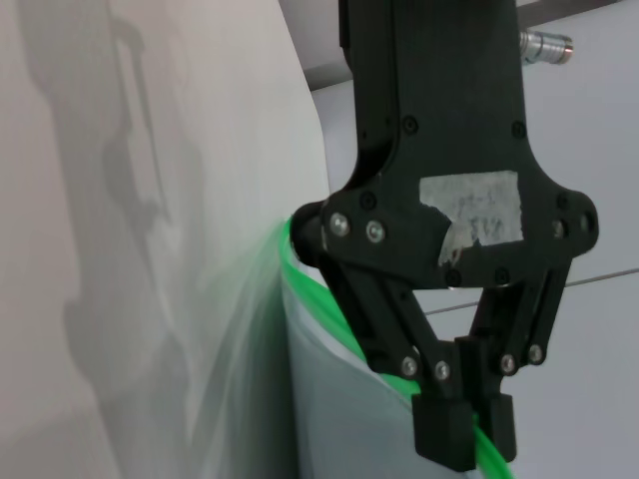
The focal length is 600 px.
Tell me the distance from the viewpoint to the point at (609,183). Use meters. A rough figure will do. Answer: Around 0.59 meters.
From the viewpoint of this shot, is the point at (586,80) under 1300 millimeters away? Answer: Yes
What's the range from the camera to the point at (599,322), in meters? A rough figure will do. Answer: About 0.53 meters from the camera.
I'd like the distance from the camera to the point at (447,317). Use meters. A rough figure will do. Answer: Somewhere near 0.56 meters.
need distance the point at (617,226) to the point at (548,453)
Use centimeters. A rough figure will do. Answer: They're about 22 centimeters apart.
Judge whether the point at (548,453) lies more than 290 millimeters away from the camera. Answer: Yes
